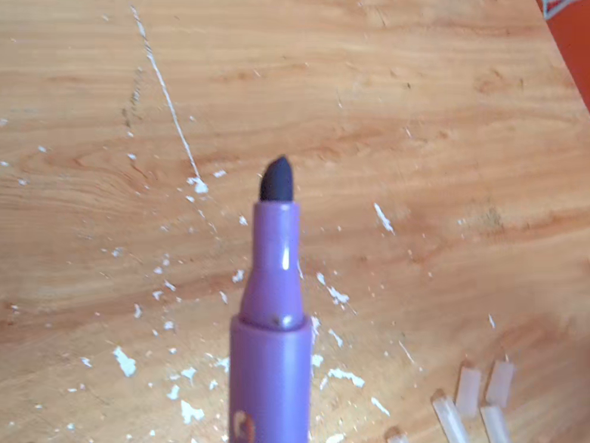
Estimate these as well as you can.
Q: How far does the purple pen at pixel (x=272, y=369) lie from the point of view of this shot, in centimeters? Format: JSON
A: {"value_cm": 6.5}
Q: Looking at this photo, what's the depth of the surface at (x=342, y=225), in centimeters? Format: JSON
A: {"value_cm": 37.0}
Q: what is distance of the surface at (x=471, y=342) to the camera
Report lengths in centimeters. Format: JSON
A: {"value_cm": 38.0}
